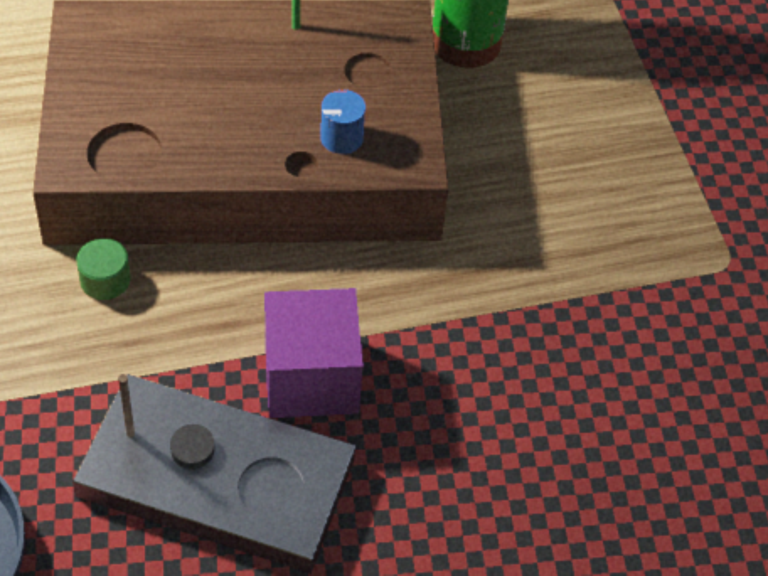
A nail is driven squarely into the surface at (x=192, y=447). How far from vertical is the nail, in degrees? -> 0
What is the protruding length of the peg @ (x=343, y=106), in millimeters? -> 25
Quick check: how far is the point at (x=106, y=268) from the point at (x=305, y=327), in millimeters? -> 116
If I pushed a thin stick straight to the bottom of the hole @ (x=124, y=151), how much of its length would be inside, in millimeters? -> 5
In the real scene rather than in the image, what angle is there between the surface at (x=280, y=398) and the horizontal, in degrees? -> 90
